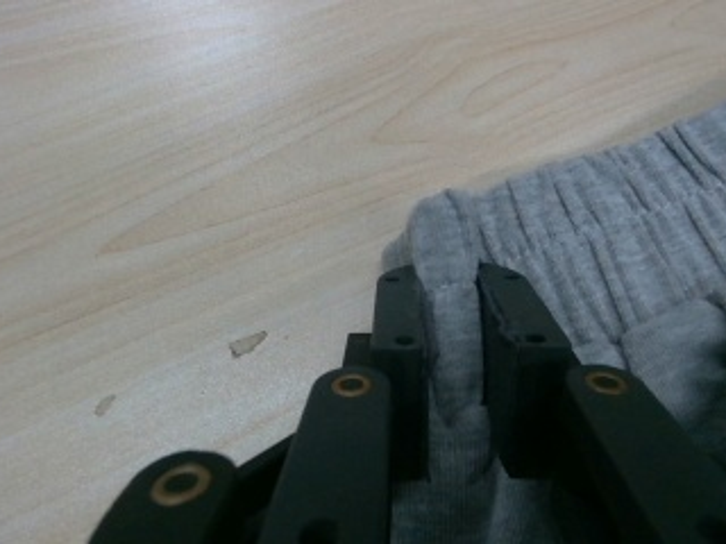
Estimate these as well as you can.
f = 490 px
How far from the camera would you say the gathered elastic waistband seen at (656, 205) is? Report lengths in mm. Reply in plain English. Looks like 111 mm.
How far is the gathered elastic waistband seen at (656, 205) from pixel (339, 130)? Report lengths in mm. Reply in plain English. My estimate is 85 mm.
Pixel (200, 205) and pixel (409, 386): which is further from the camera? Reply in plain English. The more distant is pixel (200, 205).
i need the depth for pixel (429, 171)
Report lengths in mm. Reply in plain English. I'd say 135 mm.
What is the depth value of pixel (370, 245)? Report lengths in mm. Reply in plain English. Roughly 128 mm.
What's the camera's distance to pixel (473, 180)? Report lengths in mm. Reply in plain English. Looks like 133 mm.
